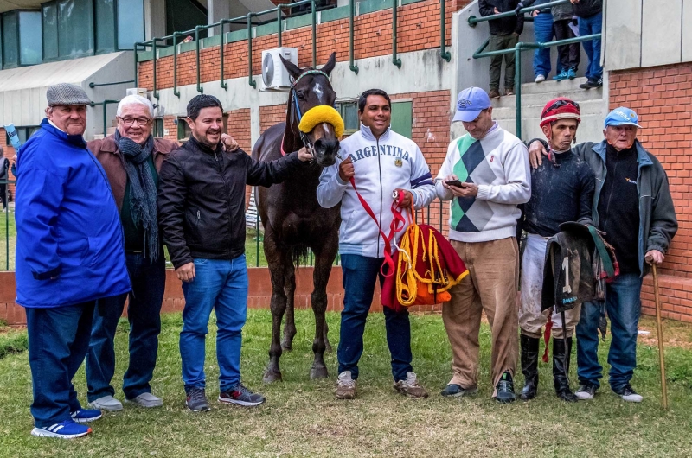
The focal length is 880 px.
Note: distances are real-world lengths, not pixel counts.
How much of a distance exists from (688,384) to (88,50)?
22884 millimetres

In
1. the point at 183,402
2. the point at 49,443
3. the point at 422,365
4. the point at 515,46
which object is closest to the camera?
the point at 49,443

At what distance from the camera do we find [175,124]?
22016mm

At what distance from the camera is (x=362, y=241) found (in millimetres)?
6098

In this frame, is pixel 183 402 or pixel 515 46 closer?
pixel 183 402

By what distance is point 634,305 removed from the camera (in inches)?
238

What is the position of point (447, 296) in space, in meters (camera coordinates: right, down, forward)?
(0.70, 0.47, 6.07)

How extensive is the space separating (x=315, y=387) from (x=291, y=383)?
249mm

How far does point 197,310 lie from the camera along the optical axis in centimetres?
588

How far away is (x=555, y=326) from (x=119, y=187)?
3115 millimetres

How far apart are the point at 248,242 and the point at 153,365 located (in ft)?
29.1

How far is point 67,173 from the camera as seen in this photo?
520 centimetres

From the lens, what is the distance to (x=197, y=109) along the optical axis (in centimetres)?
579

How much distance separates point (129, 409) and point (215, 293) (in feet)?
3.27

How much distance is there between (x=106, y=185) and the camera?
5.49 m

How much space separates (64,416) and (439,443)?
7.52 ft

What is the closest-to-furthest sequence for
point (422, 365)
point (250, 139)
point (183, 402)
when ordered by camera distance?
point (183, 402)
point (422, 365)
point (250, 139)

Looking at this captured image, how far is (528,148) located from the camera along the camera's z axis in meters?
6.17

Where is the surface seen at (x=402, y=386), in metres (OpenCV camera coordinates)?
(0.41, 1.13, 6.28)

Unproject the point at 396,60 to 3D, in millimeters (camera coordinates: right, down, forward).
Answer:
(845, -2809, 14656)

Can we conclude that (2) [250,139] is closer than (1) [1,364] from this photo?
No

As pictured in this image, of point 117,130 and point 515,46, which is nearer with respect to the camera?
point 117,130

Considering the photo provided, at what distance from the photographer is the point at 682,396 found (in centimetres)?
627
